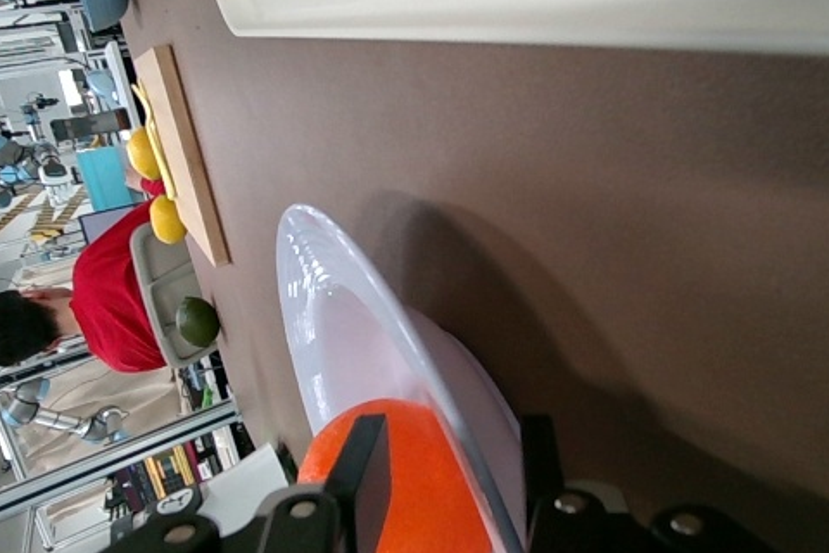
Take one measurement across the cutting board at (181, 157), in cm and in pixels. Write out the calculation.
Real size ≈ 23.5 cm
Edge pixels: (150, 50), (212, 262)
Size in pixels = √((212 - 150)² + (262 - 50)²) = 221 px
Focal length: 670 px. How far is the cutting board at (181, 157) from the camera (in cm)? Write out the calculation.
Depth = focal length × real size / size in pixels = 670 × 23.5 / 221 = 71.2 cm
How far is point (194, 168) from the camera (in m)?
0.702
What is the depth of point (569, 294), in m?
0.162
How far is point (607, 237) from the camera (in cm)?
14.4
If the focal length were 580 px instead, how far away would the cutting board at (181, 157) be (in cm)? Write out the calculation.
Depth = focal length × real size / size in pixels = 580 × 23.5 / 221 = 61.7 cm
